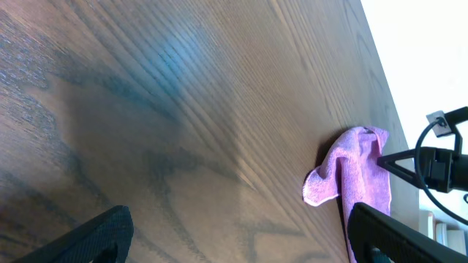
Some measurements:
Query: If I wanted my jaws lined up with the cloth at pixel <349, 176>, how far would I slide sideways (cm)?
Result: Around 16.2 cm to the right.
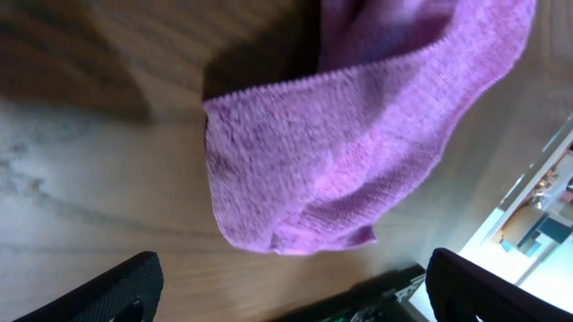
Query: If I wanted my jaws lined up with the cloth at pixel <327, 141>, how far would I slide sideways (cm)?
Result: Around 1.8 cm to the right.
